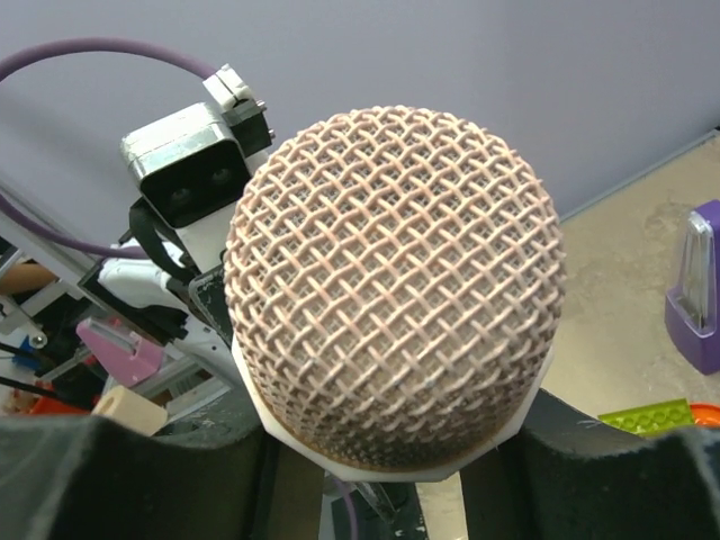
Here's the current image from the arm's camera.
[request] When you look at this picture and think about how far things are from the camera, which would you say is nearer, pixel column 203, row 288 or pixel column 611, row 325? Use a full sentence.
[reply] Between pixel column 203, row 288 and pixel column 611, row 325, the one closer to the camera is pixel column 203, row 288.
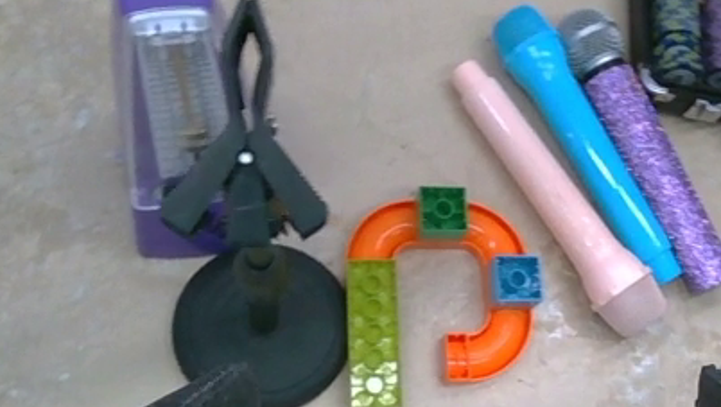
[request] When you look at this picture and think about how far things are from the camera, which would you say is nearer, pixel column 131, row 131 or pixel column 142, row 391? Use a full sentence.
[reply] Between pixel column 131, row 131 and pixel column 142, row 391, the one closer to the camera is pixel column 131, row 131.
